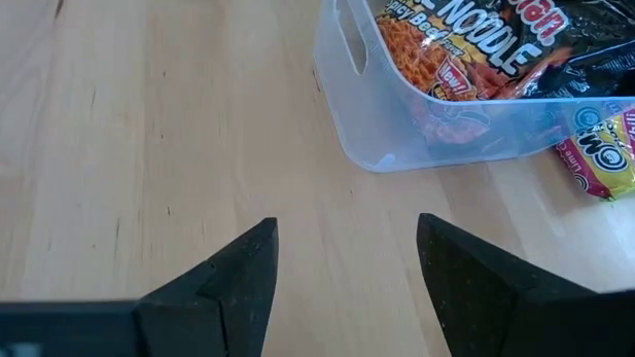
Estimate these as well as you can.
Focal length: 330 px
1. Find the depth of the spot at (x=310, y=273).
About 7.1 inches.
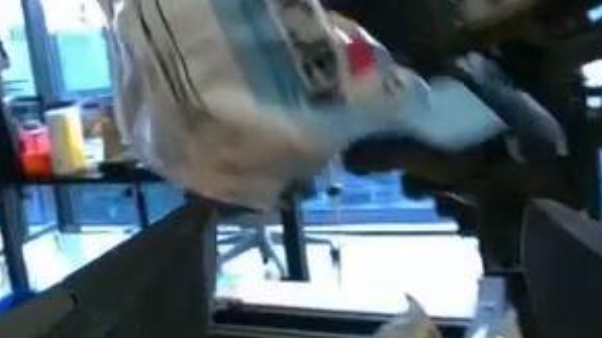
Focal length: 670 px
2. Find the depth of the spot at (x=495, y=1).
About 8.2 inches.
